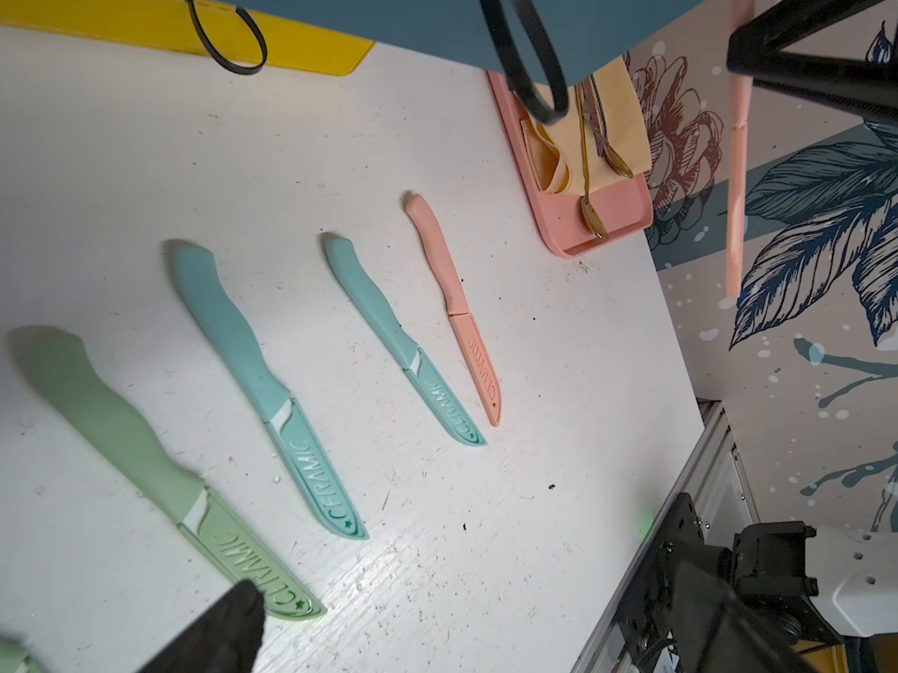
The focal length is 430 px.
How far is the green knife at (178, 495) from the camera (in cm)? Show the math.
True span ≈ 16.6 cm
Edge pixels: (24, 327), (291, 619)
Span in pixels = √((291 - 24)² + (619 - 327)²) = 396 px
Depth = focal length × true span / span in pixels = 430 × 16.6 / 396 = 18.0 cm
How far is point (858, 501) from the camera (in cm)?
61.9
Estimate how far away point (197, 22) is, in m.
0.20
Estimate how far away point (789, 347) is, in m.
0.61
